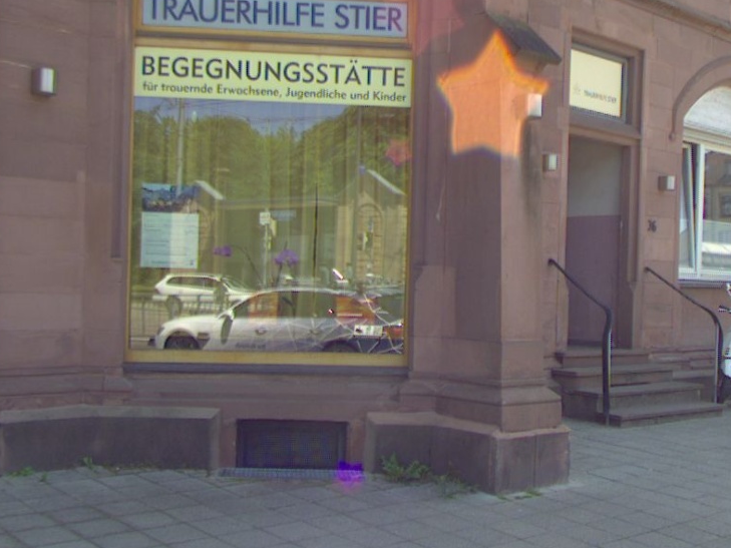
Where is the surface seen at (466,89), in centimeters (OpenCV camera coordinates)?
(72, -126, 711)

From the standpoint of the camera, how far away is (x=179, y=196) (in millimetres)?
7416

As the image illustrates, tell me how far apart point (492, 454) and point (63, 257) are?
10.6ft

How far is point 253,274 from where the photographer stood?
7845 mm

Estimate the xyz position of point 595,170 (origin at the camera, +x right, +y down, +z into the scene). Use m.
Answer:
(2.72, -1.17, 11.87)

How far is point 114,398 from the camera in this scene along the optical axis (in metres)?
6.93

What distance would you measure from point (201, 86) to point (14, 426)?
2692 millimetres

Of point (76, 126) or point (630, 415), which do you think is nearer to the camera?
point (76, 126)

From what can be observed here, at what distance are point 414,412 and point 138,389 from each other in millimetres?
1974

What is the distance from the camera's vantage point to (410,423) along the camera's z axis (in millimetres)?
7045

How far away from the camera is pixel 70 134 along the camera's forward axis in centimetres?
695

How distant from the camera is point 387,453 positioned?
702 cm

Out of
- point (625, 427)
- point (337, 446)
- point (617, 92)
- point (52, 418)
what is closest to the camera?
point (52, 418)

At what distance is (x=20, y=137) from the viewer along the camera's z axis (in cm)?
670

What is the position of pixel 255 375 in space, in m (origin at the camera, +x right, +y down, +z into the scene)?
(-0.81, 0.72, 7.26)

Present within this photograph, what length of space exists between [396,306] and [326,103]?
64.4 inches

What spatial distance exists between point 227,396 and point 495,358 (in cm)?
192

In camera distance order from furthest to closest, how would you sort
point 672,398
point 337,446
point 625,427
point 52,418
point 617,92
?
1. point 617,92
2. point 672,398
3. point 625,427
4. point 337,446
5. point 52,418

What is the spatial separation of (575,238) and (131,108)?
6430mm

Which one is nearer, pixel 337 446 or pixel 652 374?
pixel 337 446

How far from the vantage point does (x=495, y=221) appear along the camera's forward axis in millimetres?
6932

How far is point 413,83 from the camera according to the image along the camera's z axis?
7.55m

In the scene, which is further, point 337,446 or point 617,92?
point 617,92
